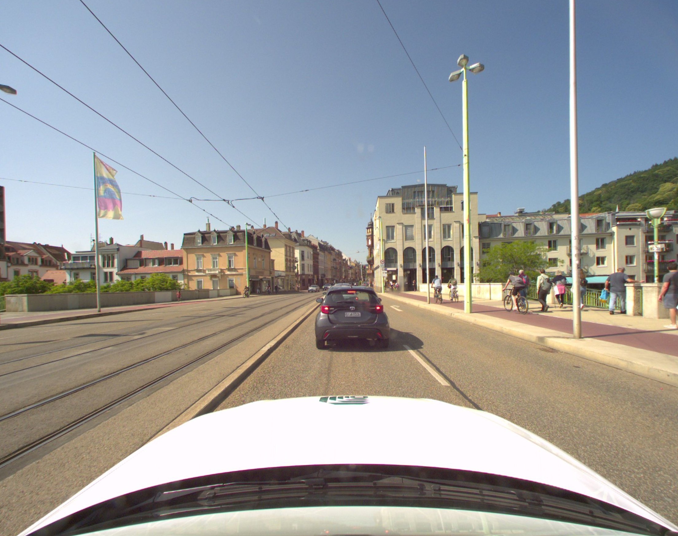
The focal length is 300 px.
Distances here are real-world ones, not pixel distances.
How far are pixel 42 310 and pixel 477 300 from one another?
93.7 ft

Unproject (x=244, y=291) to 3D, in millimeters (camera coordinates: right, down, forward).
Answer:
(-15343, 3846, 48229)

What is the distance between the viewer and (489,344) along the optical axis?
7.28 meters

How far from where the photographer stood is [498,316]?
11.2 meters

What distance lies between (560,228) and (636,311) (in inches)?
1646

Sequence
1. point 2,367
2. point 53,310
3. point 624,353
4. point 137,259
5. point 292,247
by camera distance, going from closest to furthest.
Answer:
point 624,353 < point 2,367 < point 53,310 < point 137,259 < point 292,247

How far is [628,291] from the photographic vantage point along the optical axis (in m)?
10.3

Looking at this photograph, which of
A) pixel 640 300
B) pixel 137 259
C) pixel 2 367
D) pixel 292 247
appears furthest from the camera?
pixel 292 247

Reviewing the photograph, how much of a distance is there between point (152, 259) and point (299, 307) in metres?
44.4

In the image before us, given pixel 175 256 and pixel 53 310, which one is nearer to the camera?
pixel 53 310

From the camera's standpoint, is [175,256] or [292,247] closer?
[175,256]

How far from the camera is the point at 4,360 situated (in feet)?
20.5

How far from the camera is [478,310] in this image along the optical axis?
13.6m

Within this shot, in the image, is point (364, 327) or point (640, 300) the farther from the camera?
point (640, 300)

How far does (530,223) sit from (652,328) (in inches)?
1745

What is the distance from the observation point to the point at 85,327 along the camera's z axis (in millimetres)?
12585

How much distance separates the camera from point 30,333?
11.1 metres

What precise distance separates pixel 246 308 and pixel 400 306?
10056 millimetres

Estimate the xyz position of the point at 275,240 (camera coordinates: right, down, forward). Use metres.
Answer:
(-14.56, -6.12, 68.24)

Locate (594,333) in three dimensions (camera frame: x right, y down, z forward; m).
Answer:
(6.25, 1.59, 7.23)

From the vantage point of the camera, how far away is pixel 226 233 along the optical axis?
163 feet

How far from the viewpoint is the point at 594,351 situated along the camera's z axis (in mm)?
5693

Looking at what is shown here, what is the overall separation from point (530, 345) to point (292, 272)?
6796cm
